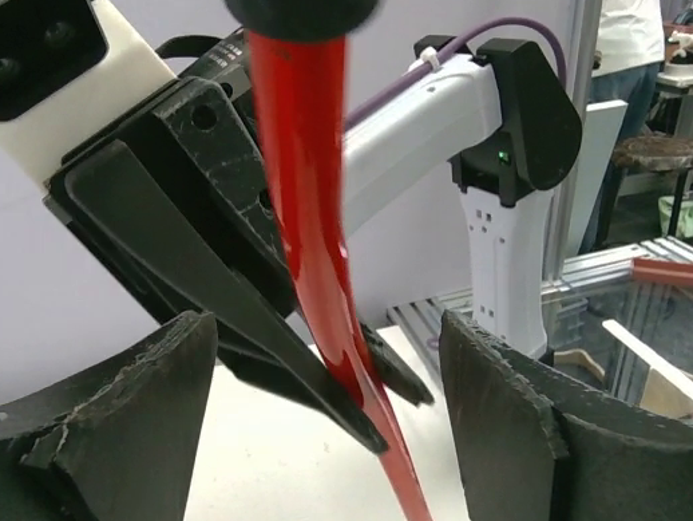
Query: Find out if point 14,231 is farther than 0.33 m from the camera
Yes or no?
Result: yes
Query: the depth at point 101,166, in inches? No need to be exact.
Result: 6 in
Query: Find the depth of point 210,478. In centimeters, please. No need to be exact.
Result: 60 cm
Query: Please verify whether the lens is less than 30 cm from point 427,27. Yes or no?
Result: no
